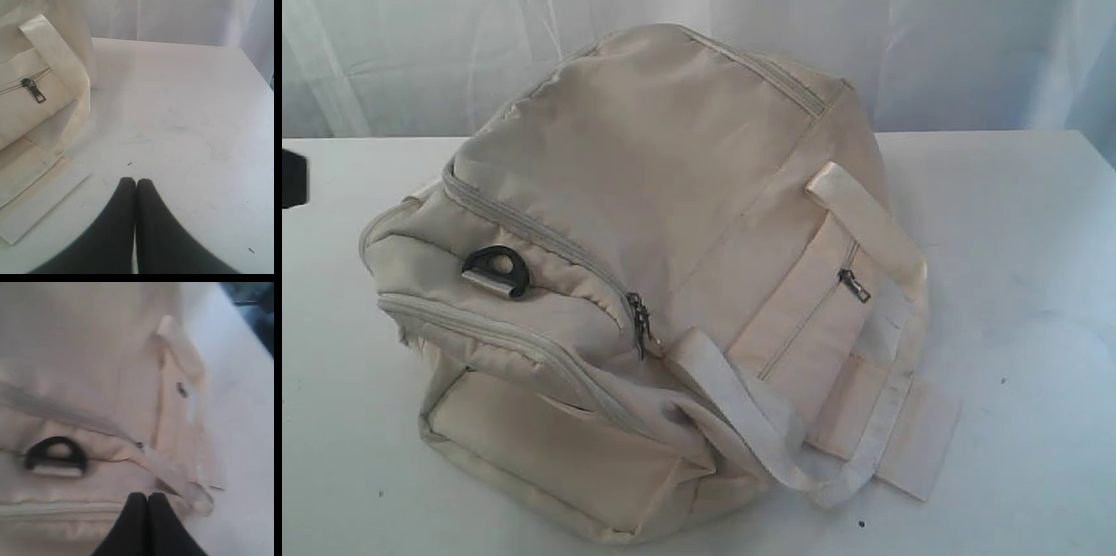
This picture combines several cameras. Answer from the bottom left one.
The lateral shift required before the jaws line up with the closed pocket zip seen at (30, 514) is 9 centimetres to the left.
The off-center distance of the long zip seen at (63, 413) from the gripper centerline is 7 centimetres to the left.
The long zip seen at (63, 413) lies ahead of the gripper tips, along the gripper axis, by 17 centimetres.
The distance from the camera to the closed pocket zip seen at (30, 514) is 25 centimetres.
